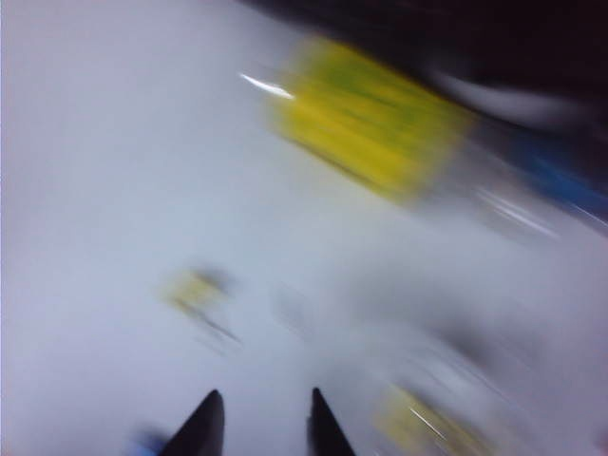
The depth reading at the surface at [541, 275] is 252 millimetres.
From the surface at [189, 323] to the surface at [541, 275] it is 209 millimetres.
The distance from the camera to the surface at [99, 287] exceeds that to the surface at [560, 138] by 40 millimetres.
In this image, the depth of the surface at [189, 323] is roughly 259 millimetres.
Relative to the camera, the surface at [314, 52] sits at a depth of 223 millimetres.
